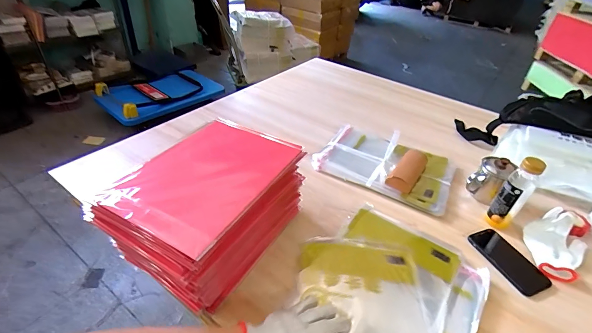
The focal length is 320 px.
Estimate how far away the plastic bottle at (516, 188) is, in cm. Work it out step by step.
Endpoints: (540, 158), (491, 226)
Real size ≈ 18.0 cm
Apparent size = √((540 − 491)² + (226 − 158)²) = 84 px
Distance from the camera = focal length × real size / apparent size = 320 × 18.0 / 84 = 68.6 cm
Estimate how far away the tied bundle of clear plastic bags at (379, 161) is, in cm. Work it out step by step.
Endpoints: (312, 154), (446, 205)
Real size ≈ 39.1 cm
Apparent size = √((446 − 312)² + (205 − 154)²) = 143 px
Distance from the camera = focal length × real size / apparent size = 320 × 39.1 / 143 = 87.5 cm
